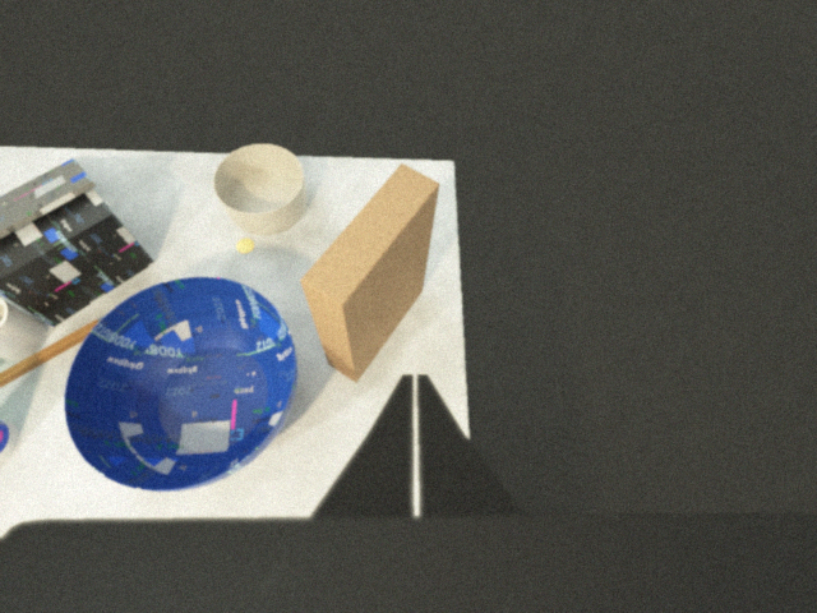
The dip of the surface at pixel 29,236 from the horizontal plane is 0°.
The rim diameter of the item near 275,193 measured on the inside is 11.6cm.
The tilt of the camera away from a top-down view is 26°.
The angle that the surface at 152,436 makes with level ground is 41°.
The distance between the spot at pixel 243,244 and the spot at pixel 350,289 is 32.5cm.
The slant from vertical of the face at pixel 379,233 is 90°.
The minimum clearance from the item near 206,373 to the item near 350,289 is 2.7cm.
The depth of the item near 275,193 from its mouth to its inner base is 5.0cm.
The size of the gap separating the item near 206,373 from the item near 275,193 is 11.7cm.
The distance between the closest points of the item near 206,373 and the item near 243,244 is 10.7cm.
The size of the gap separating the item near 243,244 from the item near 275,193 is 0.8cm.
